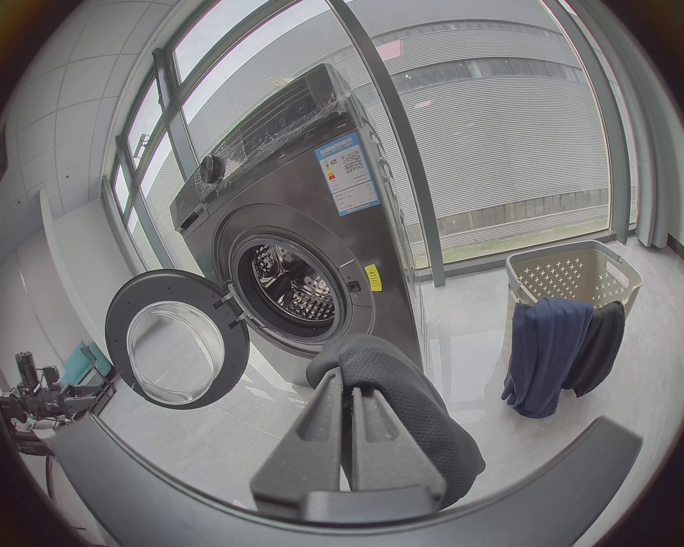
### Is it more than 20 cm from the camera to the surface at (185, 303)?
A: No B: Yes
B

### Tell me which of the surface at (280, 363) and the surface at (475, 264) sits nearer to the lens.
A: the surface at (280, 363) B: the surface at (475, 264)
A

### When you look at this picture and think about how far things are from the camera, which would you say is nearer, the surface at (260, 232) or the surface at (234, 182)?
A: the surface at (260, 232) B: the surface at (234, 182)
B

